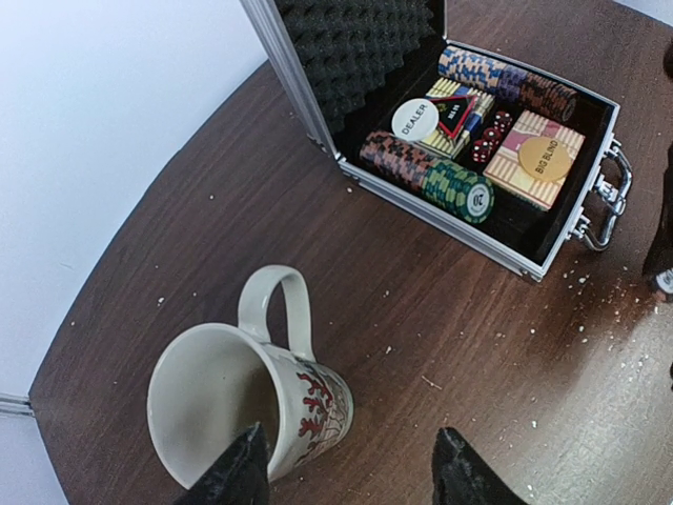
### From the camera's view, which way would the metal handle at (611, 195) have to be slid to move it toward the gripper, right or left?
left

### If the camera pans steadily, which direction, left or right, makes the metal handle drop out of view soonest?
left

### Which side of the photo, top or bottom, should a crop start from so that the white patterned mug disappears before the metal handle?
bottom

